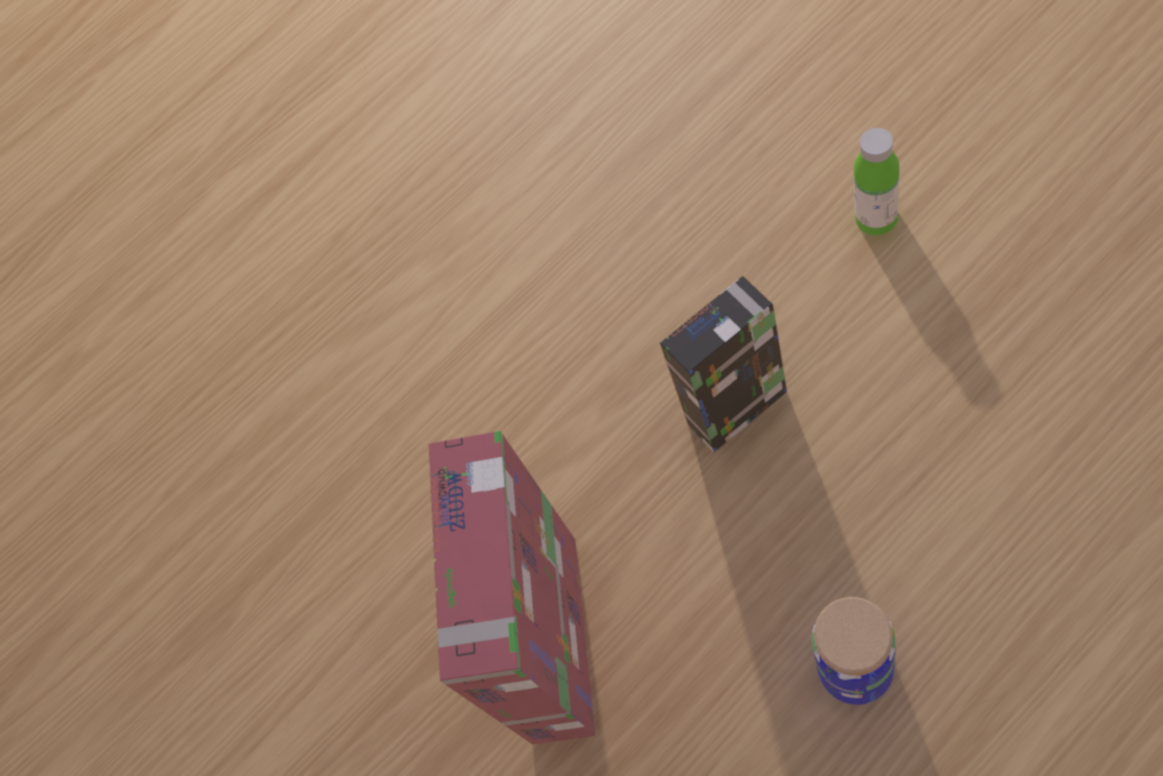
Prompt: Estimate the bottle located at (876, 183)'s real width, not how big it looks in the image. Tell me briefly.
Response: About 42 millimeters across.

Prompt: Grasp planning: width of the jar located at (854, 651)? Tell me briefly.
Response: roughly 63 millimeters

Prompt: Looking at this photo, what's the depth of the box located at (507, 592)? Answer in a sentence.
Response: It's 927 millimeters away.

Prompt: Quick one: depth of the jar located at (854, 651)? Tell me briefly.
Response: Roughly 1005 millimeters.

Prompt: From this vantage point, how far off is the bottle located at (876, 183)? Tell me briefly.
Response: Close to 1215 millimeters.

